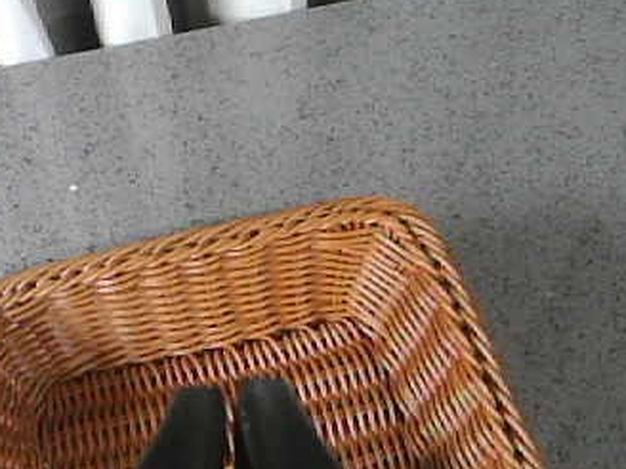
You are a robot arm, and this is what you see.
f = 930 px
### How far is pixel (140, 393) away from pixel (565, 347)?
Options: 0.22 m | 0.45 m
0.22 m

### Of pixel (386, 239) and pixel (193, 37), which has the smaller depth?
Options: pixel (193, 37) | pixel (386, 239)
pixel (386, 239)

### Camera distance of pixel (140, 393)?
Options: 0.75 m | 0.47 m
0.47 m

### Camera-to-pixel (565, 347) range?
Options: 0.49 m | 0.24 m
0.49 m

